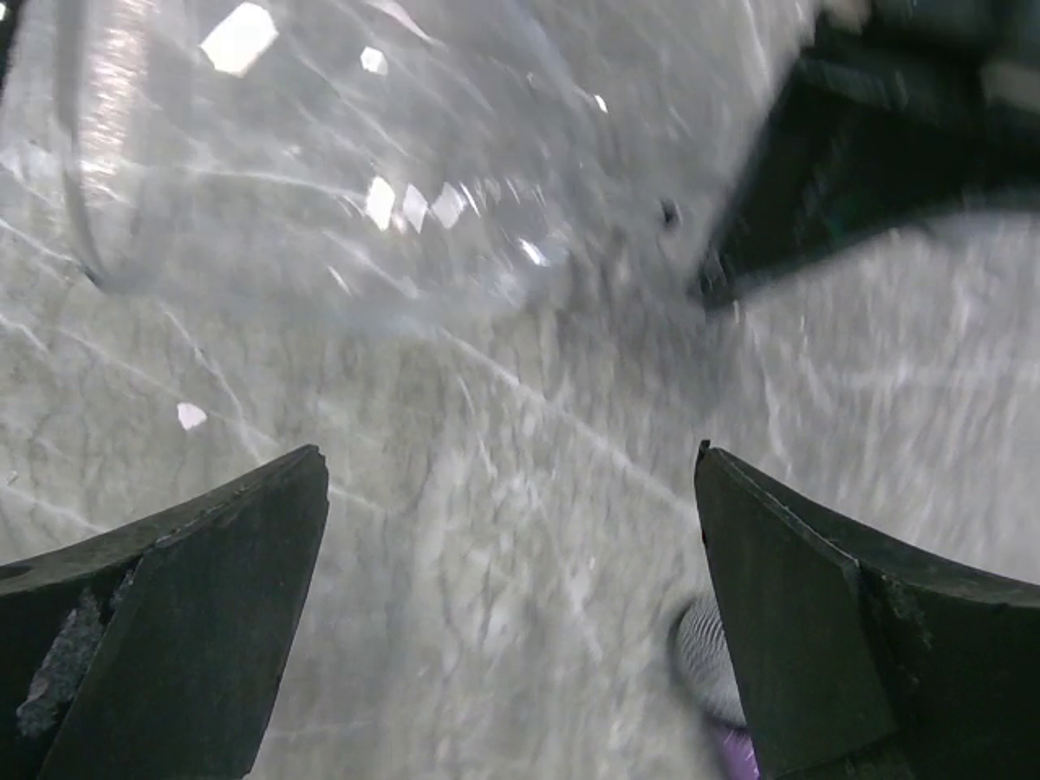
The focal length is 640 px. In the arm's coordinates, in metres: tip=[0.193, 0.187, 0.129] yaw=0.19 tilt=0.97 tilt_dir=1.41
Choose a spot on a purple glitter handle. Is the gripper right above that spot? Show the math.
Purple glitter handle: pixel (735, 743)
Spot straight below the gripper: (388, 435)
Offset right in the picture: about 0.161 m
Offset up in the picture: about -0.151 m
Picture right, in the arm's axes = (cos(yaw), sin(yaw)) = (cos(0.19), sin(0.19)) = (0.982, 0.189)
Picture up, in the arm's axes = (-sin(yaw), cos(yaw)) = (-0.189, 0.982)
Move = offset right * picture right + offset up * picture up = 0.161 * (0.982, 0.189) + (-0.151) * (-0.189, 0.982) = (0.187, -0.118) m
New position = tip + move = (0.193, 0.187) + (0.187, -0.118) = (0.380, 0.069) m
Distance to move = sqrt(0.187^2 + (-0.118)^2) = 0.221 m
Lined up (within 0.02 m)? 0.221 >= 0.02, so no
